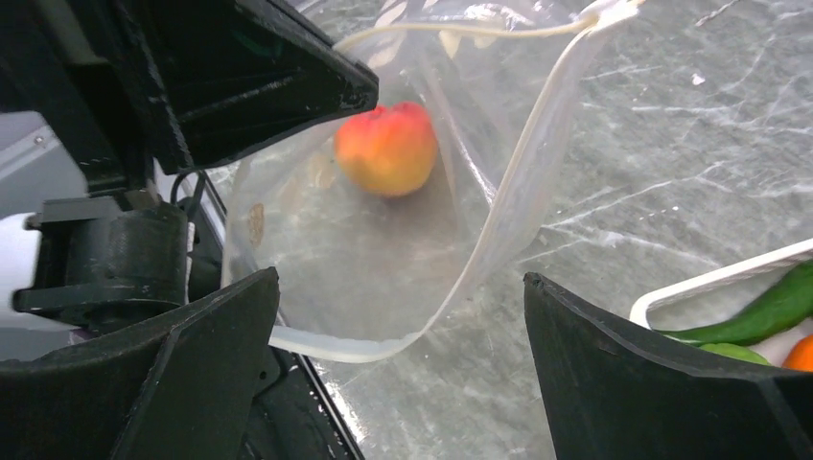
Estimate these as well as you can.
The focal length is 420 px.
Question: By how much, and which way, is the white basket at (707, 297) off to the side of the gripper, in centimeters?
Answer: Probably 22.8 centimeters to the right.

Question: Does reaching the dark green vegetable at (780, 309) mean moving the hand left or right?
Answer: Right for the dark green vegetable at (780, 309).

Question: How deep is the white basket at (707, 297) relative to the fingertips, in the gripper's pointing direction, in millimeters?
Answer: 81 millimeters along the approach axis.

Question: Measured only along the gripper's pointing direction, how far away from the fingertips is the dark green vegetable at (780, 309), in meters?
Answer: Estimated 0.059 meters.

